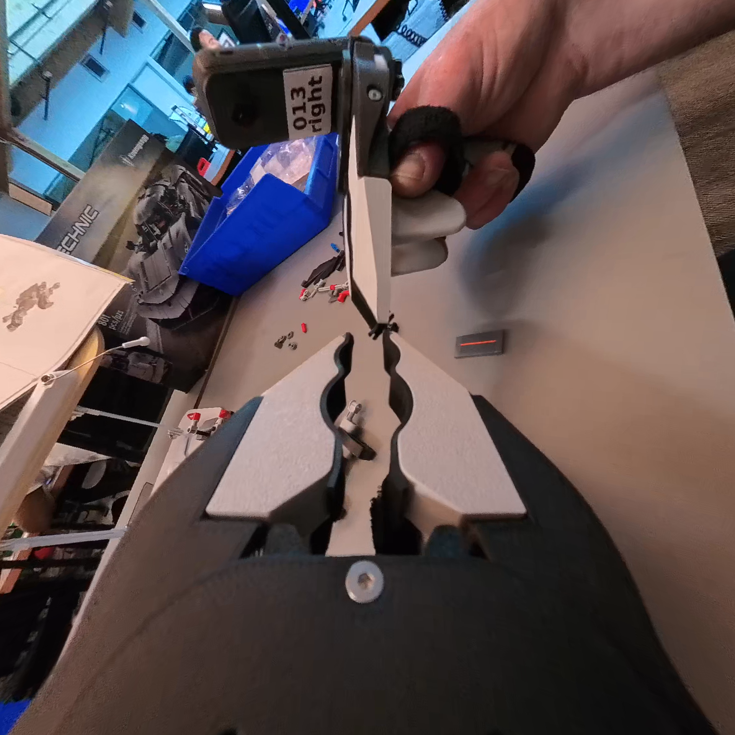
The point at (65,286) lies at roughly 0.357 m from the camera.
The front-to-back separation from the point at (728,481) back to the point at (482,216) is 0.077 m.
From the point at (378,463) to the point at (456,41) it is 0.241 m.
